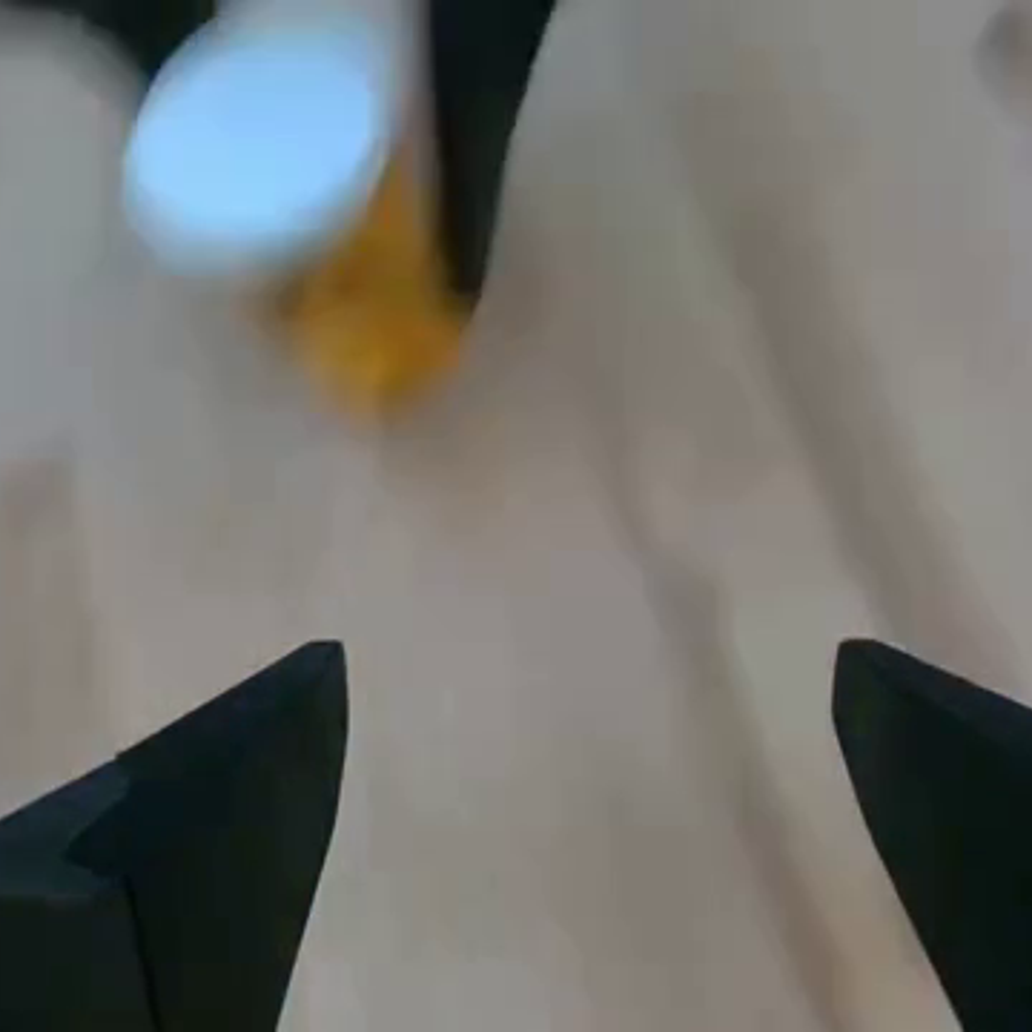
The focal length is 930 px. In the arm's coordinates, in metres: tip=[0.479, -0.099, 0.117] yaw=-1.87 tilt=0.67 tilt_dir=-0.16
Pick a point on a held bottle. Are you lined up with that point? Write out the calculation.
Held bottle: pixel (279, 156)
Going straight down, the gripper lands at: (610, 759)
Gap right in the image ~ -0.048 m
Gap up in the image ~ 0.084 m
Image right, in the arm's axes = (cos(yaw), sin(yaw)) = (cos(-1.87), sin(-1.87)) = (-0.295, -0.956)
Image up, in the arm's axes = (-sin(yaw), cos(yaw)) = (0.956, -0.295)
Move = gap right * image right + gap up * image up = -0.048 * (-0.295, -0.956) + 0.084 * (0.956, -0.295) = (0.094, 0.021) m
Target = tip + move = (0.479, -0.099) + (0.094, 0.021) = (0.573, -0.078) m
Distance to move = sqrt(0.094**2 + 0.021**2) = 0.096 m
Lined up (within 0.02 m)? 0.096 >= 0.02, so no
